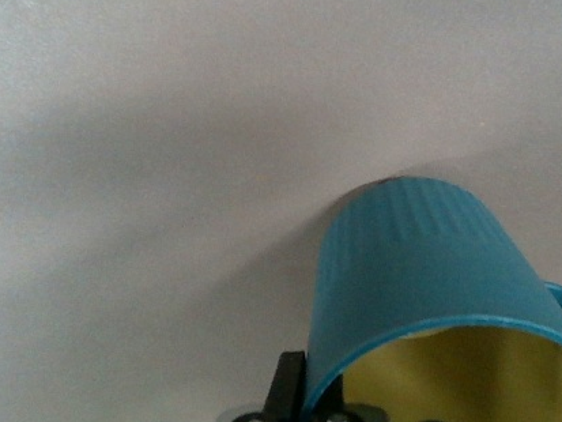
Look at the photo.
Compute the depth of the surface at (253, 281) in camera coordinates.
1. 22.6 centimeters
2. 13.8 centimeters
1
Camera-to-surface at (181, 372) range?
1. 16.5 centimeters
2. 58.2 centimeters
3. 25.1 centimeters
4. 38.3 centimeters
3
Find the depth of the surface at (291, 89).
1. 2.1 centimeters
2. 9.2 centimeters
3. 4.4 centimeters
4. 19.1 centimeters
4
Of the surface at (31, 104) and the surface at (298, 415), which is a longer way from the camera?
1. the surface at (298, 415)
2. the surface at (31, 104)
2
